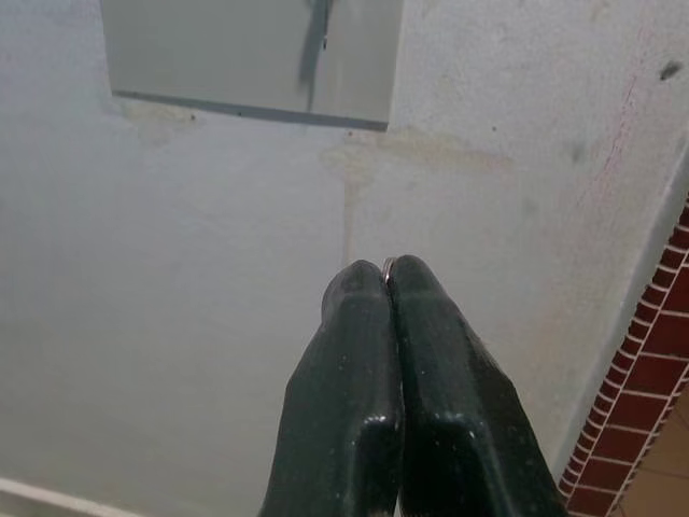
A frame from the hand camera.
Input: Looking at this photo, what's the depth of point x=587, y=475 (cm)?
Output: 51.4 cm
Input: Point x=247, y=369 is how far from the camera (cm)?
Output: 60.5 cm
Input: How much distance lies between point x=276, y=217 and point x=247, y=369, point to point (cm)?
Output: 23.6 cm
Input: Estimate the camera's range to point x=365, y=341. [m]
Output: 0.066 m
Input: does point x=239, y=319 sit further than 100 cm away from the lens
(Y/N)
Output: N
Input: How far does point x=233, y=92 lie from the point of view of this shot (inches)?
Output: 17.8 in
